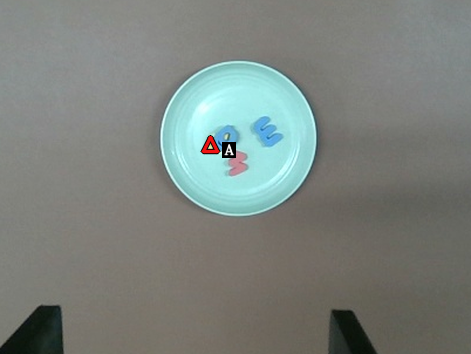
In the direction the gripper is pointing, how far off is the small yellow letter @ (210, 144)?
~44.2cm.
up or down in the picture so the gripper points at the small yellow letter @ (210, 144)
Up.
